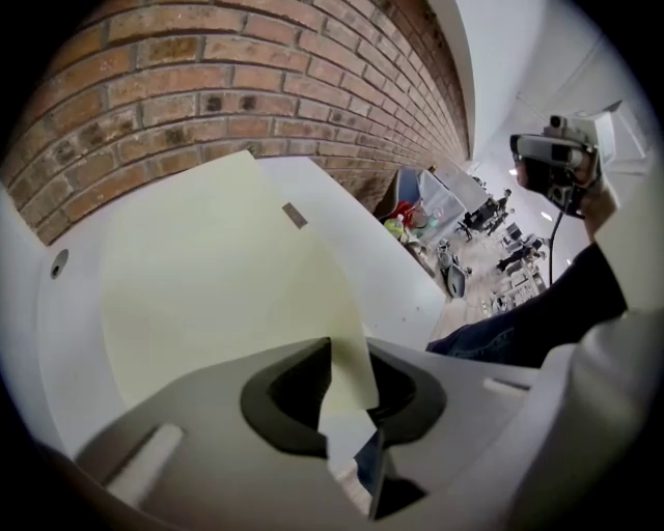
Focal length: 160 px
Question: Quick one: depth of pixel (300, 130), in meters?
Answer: 0.370 meters.

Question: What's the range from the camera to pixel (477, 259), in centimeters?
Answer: 235.5 centimeters.

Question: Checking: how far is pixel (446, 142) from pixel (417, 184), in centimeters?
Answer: 89.0 centimeters.

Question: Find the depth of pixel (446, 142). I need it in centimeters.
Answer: 110.5 centimeters.

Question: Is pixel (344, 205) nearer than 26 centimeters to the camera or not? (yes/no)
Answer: No.

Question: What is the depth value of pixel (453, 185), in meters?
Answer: 1.182 meters.

